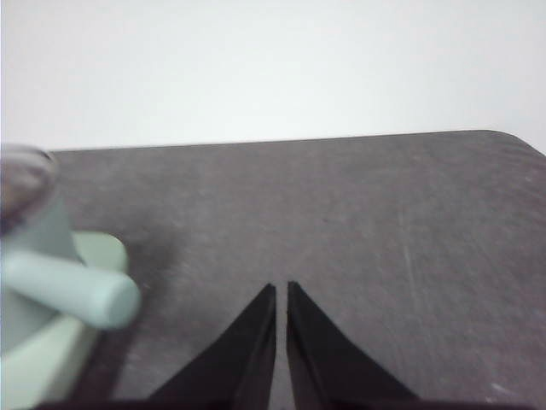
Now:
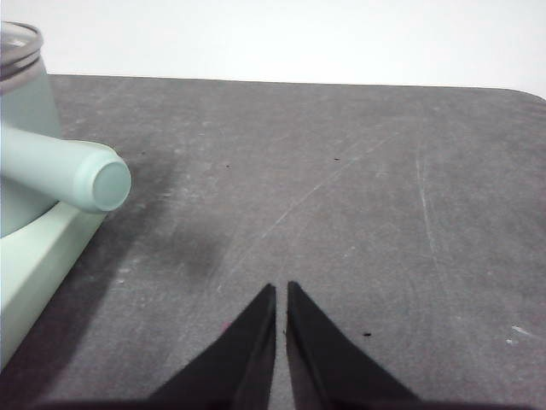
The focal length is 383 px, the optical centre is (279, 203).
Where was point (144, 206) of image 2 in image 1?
[148, 286]
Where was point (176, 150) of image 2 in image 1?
[175, 224]
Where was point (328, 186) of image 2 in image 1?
[319, 250]
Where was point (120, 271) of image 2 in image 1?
[129, 356]
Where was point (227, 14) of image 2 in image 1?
[216, 85]
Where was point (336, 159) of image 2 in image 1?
[325, 220]
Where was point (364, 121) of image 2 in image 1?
[350, 177]
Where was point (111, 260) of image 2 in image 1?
[121, 347]
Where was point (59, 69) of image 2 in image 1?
[62, 145]
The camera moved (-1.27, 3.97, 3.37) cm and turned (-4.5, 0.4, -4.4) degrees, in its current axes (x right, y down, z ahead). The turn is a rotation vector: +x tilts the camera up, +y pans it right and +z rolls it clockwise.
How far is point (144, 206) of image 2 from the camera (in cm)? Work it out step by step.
In image 1: (148, 286)
Lens distortion: small
Without the rotation = (148, 286) rotated by (4.5, -0.4, 4.4) degrees = (142, 245)
Parallax in y = 245 - 206 = 39 px
Pixels from centre = 245 - 203 = 42 px
Depth = (focal length * move down - pixels from centre * move ahead) / parallax = (383 * 3.97 - 42 * 3.37) / 39 = (1520.51 - 141.54) / 39 = 1378.97 / 39 = 35.4 cm
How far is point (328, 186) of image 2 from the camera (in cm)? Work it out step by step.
In image 1: (319, 250)
Lens distortion: small
Without the rotation = (319, 250) rotated by (4.5, -0.4, 4.4) degrees = (313, 223)
Parallax in y = 223 - 186 = 37 px
Pixels from centre = 223 - 203 = 20 px
Depth = (focal length * move down - pixels from centre * move ahead) / parallax = (383 * 3.97 - 20 * 3.37) / 37 = (1520.51 - 67.4) / 37 = 1453.11 / 37 = 39.3 cm
